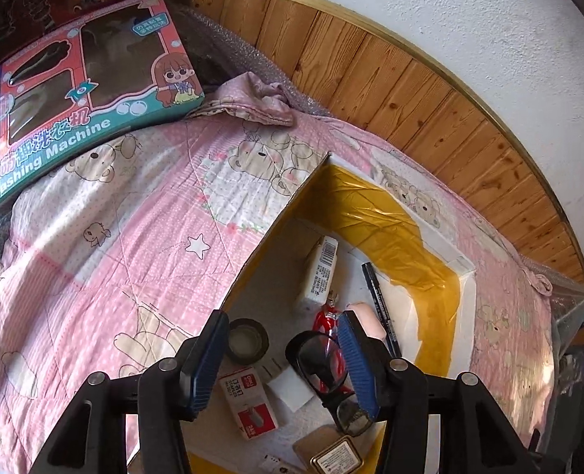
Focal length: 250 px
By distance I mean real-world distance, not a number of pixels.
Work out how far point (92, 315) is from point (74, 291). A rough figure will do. 38 millimetres
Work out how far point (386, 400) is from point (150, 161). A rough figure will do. 346 millimetres
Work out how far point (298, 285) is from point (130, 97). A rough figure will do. 333 millimetres
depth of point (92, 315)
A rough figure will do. 196 millimetres
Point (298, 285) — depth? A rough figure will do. 291 millimetres
